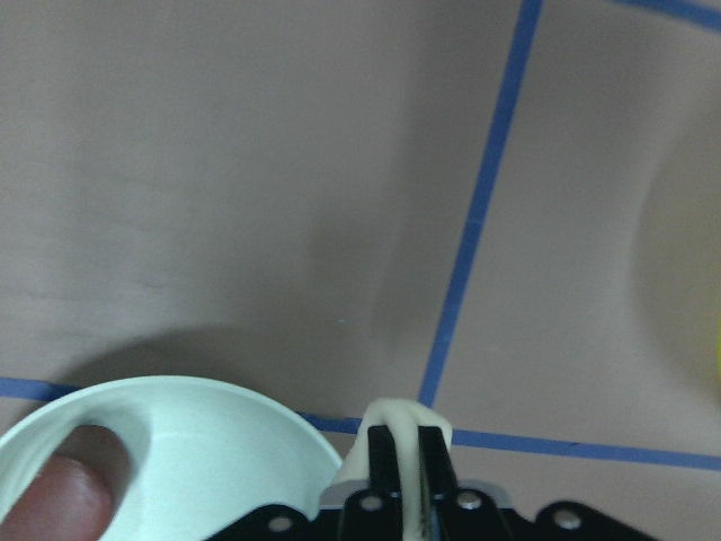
Q: What's the z-distance of point (196, 383) from the camera (m)?
A: It's roughly 0.240 m from the lens.
Q: From where the camera stands, is point (65, 266) or point (496, 277) closer?
A: That would be point (65, 266).
Q: how about point (273, 470), is it farther than 0.1 m from the camera
A: Yes.
Q: Estimate how far from the lens point (305, 442) is. In m, please.
A: Roughly 0.264 m from the viewpoint.
